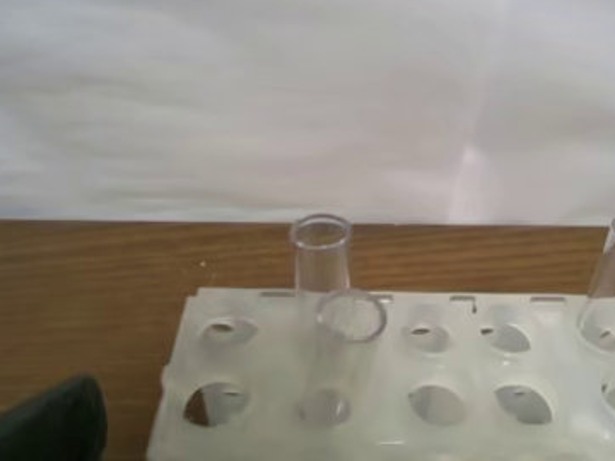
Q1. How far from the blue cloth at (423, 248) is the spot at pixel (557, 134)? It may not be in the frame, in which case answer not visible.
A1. not visible

